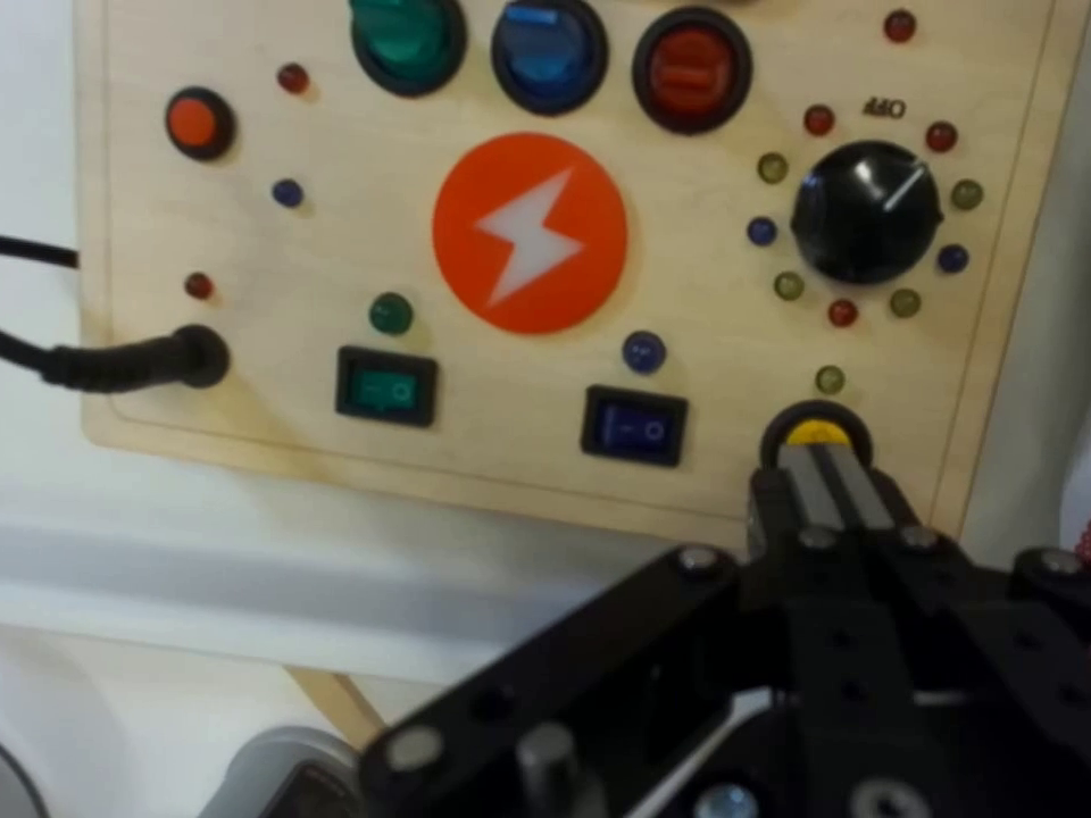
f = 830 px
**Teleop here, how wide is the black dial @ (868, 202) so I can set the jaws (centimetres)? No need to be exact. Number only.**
3

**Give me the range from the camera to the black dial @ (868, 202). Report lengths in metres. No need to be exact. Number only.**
0.15

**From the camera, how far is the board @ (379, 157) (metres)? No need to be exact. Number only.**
0.17

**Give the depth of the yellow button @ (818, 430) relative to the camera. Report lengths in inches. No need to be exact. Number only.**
7

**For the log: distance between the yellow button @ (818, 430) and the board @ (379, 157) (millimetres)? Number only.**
104

